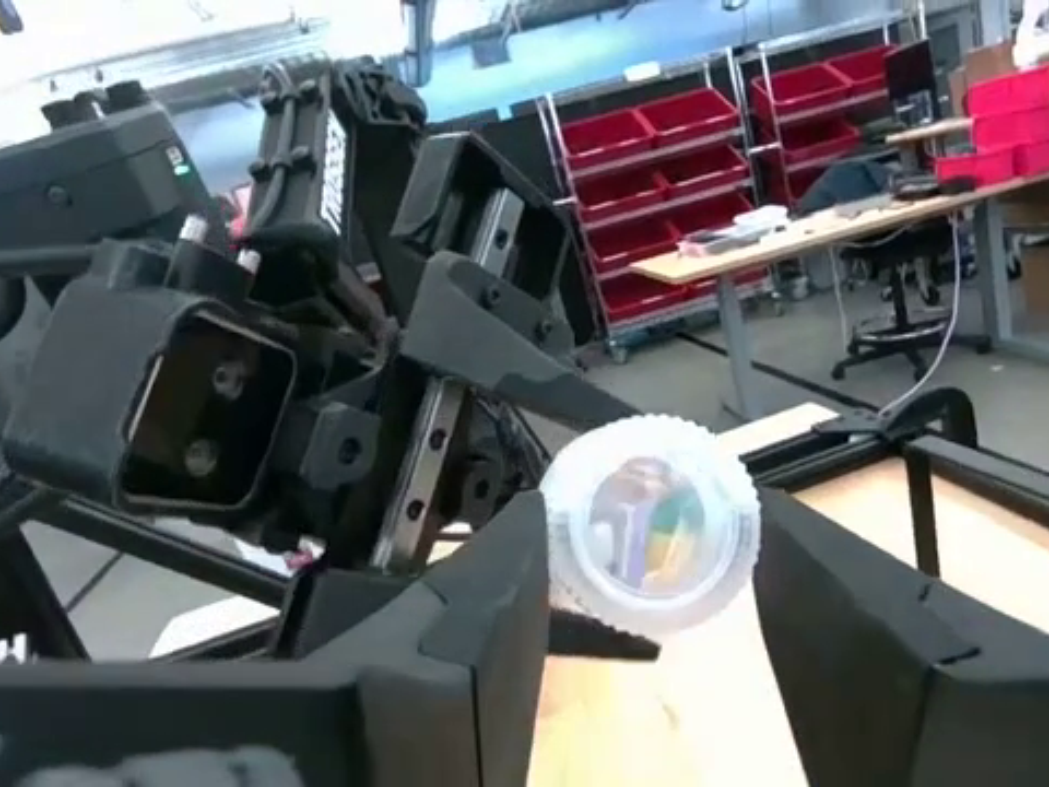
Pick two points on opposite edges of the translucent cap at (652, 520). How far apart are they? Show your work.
True size ≈ 3.2 cm
Edge pixels: (640, 416), (666, 635)
Apparent size = √((666 − 640)² + (635 − 416)²) = 221 px
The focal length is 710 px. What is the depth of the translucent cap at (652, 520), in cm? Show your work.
Depth = focal length × true size / apparent size = 710 × 3.2 / 221 = 10.3 cm
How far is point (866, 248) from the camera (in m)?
3.324
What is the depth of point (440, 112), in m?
4.836
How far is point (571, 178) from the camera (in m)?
4.545
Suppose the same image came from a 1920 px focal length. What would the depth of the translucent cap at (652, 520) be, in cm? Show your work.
Depth = focal length × true size / apparent size = 1920 × 3.2 / 221 = 27.8 cm
